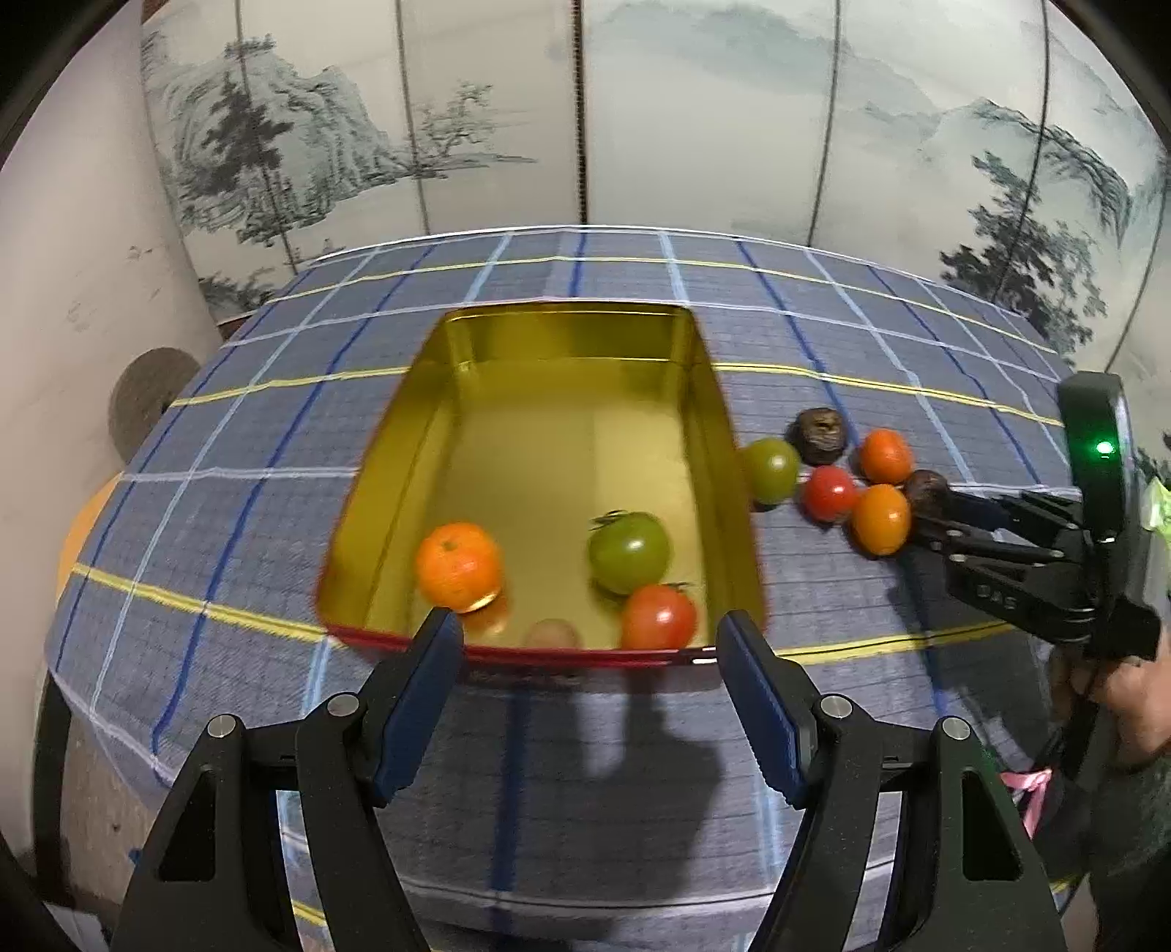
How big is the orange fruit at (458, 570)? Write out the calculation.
Real size ≈ 3.9 cm
Edge pixels: (452, 524), (464, 612)
Size in the image = √((464 − 452)² + (612 − 524)²) = 89 px
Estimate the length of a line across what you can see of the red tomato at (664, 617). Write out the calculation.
Real size ≈ 3.0 cm
Edge pixels: (621, 617), (696, 617)
Size in the image = 696 − 621 = 75 px
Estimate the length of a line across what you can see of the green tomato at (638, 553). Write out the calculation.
Real size ≈ 3.6 cm
Edge pixels: (588, 553), (670, 553)
Size in the image = 670 − 588 = 82 px
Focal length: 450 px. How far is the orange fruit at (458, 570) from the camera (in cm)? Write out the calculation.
Depth = focal length × real size ÷ size in the image = 450 × 3.9 ÷ 89 = 19.7 cm
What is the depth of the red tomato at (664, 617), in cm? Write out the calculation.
Depth = focal length × real size ÷ size in the image = 450 × 3.0 ÷ 75 = 18.0 cm
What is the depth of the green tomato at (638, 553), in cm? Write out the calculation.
Depth = focal length × real size ÷ size in the image = 450 × 3.6 ÷ 82 = 19.8 cm
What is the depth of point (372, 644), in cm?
14.9
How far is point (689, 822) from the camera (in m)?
0.139
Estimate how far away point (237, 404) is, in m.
0.321
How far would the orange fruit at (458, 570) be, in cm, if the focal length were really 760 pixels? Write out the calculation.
Depth = focal length × real size ÷ size in the image = 760 × 3.9 ÷ 89 = 33.3 cm
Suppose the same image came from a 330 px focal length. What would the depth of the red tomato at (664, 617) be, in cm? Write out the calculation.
Depth = focal length × real size ÷ size in the image = 330 × 3.0 ÷ 75 = 13.2 cm
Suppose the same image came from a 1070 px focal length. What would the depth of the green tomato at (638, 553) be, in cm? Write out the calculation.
Depth = focal length × real size ÷ size in the image = 1070 × 3.6 ÷ 82 = 47.0 cm
